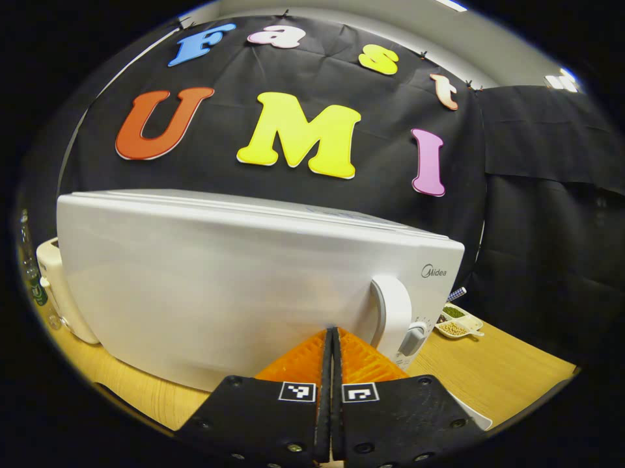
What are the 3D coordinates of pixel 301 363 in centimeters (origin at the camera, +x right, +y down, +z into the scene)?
(-0.8, 7.7, 9.0)

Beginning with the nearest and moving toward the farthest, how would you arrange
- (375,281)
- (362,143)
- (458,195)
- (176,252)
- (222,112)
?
1. (176,252)
2. (375,281)
3. (222,112)
4. (362,143)
5. (458,195)

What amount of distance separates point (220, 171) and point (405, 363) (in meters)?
0.589

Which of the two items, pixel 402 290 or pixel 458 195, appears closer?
pixel 402 290

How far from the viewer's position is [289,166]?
1.781 feet

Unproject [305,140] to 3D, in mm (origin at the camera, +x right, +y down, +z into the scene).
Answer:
(-26, -305, 541)

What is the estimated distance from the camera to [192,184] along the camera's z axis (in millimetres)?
477

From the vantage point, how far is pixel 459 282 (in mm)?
754

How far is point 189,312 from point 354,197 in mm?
563

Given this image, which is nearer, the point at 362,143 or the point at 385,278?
the point at 385,278

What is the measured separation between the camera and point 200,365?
0.121m

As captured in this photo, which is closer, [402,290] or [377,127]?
[402,290]

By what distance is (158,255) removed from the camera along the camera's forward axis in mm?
101

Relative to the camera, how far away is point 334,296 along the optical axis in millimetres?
127

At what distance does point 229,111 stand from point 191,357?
25.02 inches

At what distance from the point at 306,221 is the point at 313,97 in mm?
628

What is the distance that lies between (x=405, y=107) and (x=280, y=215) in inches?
31.97

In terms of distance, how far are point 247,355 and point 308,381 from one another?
75mm

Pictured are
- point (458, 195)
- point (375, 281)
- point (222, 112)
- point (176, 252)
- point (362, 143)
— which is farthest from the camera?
point (458, 195)

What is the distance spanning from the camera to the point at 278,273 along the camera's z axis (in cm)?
11.7

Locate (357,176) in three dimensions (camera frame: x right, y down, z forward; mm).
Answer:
(133, -199, 595)

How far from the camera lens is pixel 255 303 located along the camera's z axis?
118mm

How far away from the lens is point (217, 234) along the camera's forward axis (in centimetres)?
10.7
